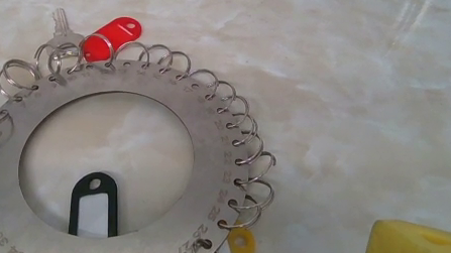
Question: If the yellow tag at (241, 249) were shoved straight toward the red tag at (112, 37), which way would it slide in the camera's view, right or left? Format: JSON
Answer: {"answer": "left"}

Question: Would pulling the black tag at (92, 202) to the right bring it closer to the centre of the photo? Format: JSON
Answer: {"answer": "yes"}

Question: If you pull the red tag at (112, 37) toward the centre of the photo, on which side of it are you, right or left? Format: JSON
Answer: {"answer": "right"}

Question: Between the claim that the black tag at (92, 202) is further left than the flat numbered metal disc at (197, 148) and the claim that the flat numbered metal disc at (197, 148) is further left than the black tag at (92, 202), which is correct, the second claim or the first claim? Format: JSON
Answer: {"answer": "the first claim"}

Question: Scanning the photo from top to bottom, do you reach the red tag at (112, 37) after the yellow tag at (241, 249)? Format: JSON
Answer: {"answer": "no"}

